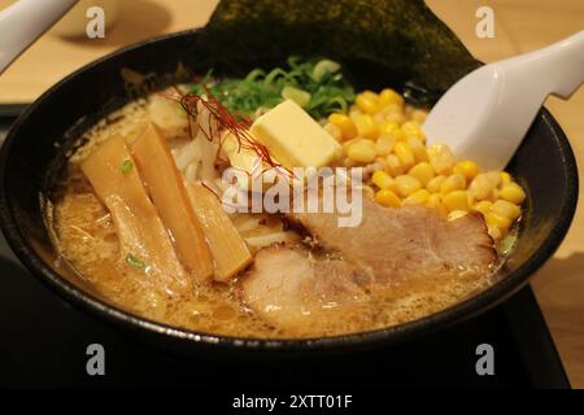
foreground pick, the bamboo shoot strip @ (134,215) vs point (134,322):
point (134,322)
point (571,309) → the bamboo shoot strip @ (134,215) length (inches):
6
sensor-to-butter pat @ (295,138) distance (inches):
14
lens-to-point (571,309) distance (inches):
14
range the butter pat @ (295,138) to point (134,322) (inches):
4
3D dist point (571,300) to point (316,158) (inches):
4
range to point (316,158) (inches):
14
